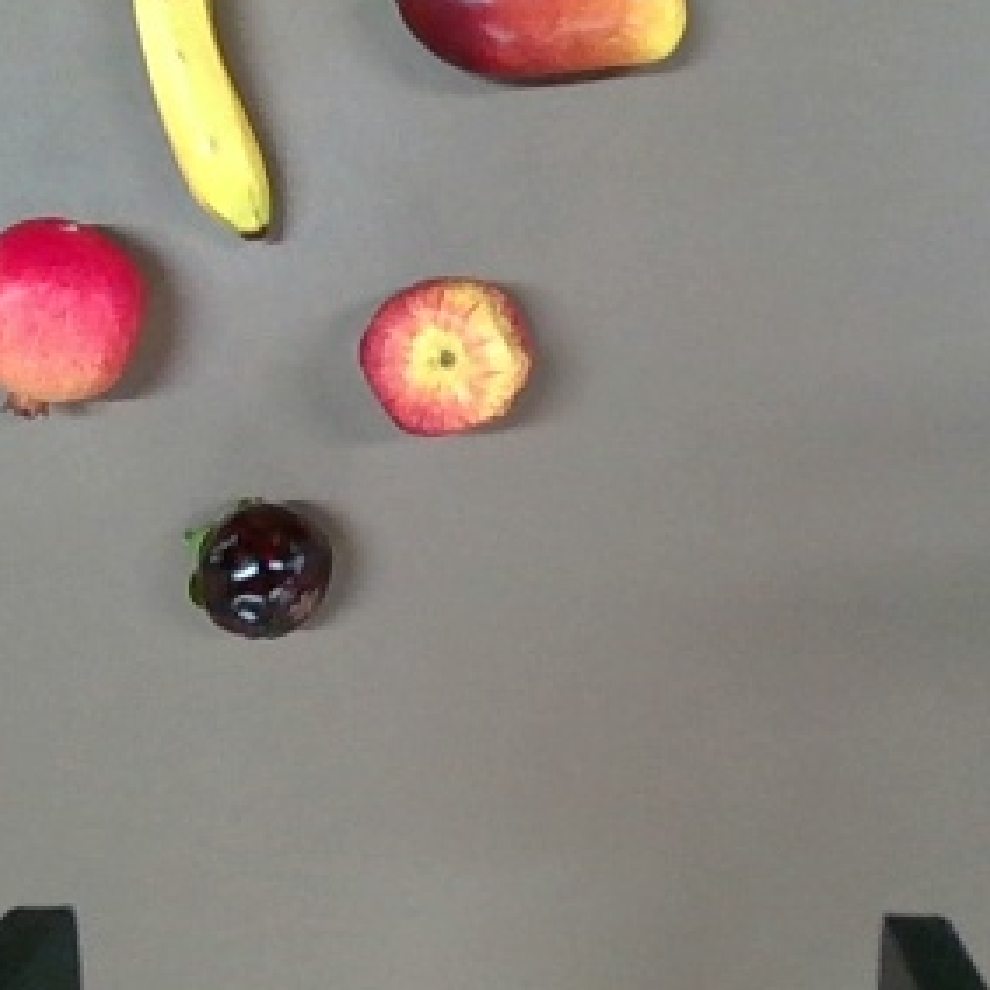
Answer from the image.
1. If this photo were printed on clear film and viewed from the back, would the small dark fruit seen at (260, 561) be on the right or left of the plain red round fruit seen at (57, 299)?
left
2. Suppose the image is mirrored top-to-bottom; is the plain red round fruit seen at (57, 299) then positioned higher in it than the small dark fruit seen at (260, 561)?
no
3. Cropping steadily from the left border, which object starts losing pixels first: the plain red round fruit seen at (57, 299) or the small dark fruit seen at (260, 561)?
the plain red round fruit
